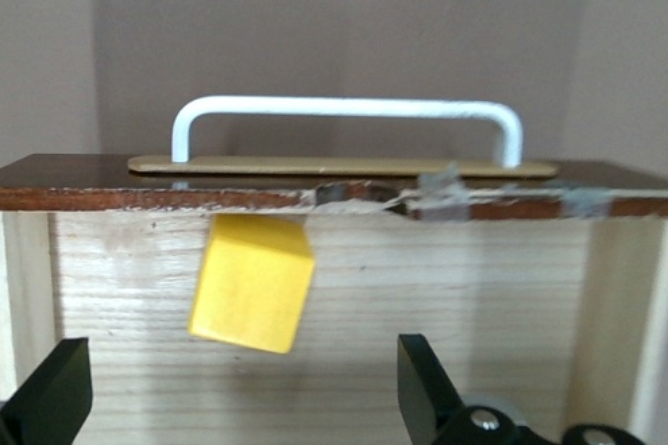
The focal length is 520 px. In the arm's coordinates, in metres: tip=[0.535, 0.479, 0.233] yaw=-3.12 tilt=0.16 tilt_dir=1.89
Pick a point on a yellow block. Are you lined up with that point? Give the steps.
Yellow block: pixel (258, 260)
Spot straight below the gripper: (244, 248)
Error right in the picture ≈ 0.006 m
Error up in the picture ≈ -0.006 m
Picture right, in the arm's axes = (cos(yaw), sin(yaw)) = (cos(-3.12), sin(-3.12)) = (-1.000, -0.022)
Picture up, in the arm's axes = (-sin(yaw), cos(yaw)) = (0.022, -1.000)
Move = error right × picture right + error up × picture up = 0.006 × (-1.000, -0.022) + (-0.006) × (0.022, -1.000) = (-0.006, 0.006) m
Goal = tip + move = (0.535, 0.479) + (-0.006, 0.006) = (0.529, 0.485) m
Distance to move = √((-0.006)² + 0.006²) = 0.008 m
Lined up (within 0.02 m)? 0.008 < 0.02, so yes
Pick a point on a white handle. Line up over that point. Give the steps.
White handle: pixel (267, 105)
Spot straight below the gripper: (244, 248)
Error right in the picture ≈ 0.011 m
Error up in the picture ≈ 0.058 m
Picture right, in the arm's axes = (cos(yaw), sin(yaw)) = (cos(-3.12), sin(-3.12)) = (-1.000, -0.022)
Picture up, in the arm's axes = (-sin(yaw), cos(yaw)) = (0.022, -1.000)
Move = error right × picture right + error up × picture up = 0.011 × (-1.000, -0.022) + 0.058 × (0.022, -1.000) = (-0.010, -0.058) m
Goal = tip + move = (0.535, 0.479) + (-0.010, -0.058) = (0.525, 0.421) m
Distance to move = √((-0.010)² + (-0.058)²) = 0.059 m
Lined up before moving (within 0.02 m)? 0.059 ≥ 0.02, so no
